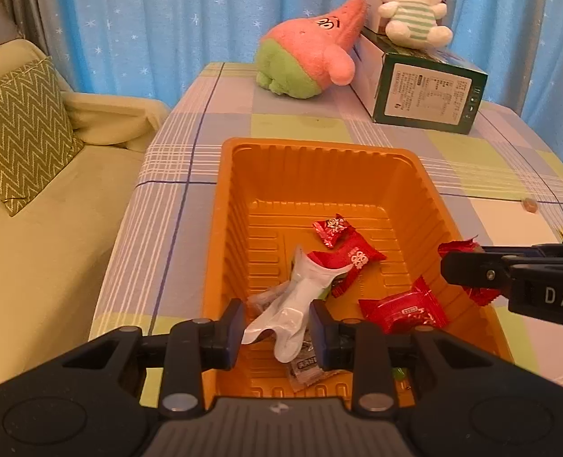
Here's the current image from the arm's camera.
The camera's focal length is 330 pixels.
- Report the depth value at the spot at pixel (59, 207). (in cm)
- 80.1cm
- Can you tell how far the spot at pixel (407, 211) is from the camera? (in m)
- 0.341m
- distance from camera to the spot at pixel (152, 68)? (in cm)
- 100.7cm
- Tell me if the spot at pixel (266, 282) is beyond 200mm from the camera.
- Yes
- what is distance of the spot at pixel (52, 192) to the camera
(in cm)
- 83.9cm
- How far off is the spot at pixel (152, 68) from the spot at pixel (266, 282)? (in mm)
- 1026mm
